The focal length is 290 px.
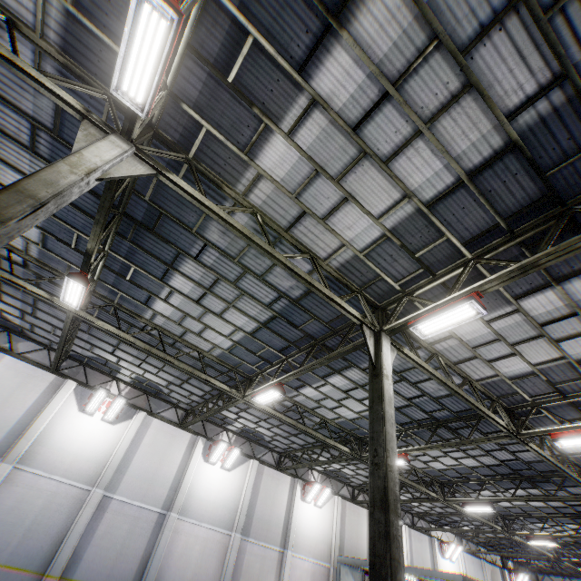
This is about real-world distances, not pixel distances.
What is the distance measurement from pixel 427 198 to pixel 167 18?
5572 millimetres

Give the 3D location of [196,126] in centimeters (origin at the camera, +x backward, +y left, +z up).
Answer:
(-630, 204, 356)

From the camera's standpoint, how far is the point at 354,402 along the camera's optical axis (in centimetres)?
1371

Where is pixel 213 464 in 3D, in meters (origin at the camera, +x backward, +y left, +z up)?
(-17.88, 4.72, -10.70)

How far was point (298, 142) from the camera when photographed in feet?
20.1

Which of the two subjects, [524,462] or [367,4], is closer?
[367,4]

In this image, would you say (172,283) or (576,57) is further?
(172,283)

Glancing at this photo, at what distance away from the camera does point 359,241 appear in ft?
24.7

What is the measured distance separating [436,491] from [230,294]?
766 inches

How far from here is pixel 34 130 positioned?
703 centimetres

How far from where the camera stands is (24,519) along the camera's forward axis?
1241 cm

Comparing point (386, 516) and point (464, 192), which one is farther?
point (464, 192)

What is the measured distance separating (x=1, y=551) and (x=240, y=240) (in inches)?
631

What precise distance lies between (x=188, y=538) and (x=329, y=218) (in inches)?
723

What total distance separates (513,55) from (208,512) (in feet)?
72.1

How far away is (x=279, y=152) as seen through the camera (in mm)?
6348

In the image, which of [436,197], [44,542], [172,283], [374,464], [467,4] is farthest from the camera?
[44,542]

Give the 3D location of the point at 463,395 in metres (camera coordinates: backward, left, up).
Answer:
(-9.60, -5.72, -3.47)

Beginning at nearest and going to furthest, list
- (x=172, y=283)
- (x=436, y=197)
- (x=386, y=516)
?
(x=386, y=516), (x=436, y=197), (x=172, y=283)

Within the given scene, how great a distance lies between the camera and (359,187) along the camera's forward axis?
6.56 m

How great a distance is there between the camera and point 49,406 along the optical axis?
47.4 ft

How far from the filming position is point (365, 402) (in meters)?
13.5

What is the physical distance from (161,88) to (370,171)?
4.55m
